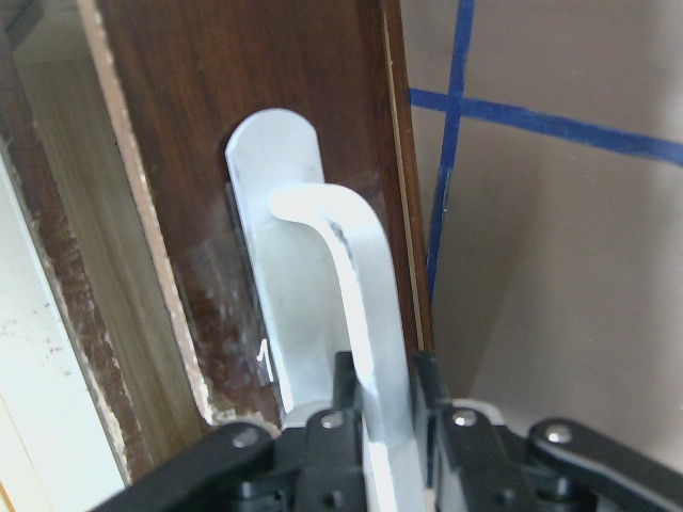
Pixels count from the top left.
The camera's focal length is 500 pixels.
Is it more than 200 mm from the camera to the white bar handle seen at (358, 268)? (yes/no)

no

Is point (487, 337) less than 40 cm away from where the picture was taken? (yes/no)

yes

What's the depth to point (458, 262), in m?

I'd estimate 0.308 m.

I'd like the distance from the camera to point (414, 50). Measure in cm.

The camera is 27.9 cm from point (414, 50).

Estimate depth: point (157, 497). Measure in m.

I'd estimate 0.086 m.

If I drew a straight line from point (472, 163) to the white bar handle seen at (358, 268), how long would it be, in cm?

Close to 17.4 cm.

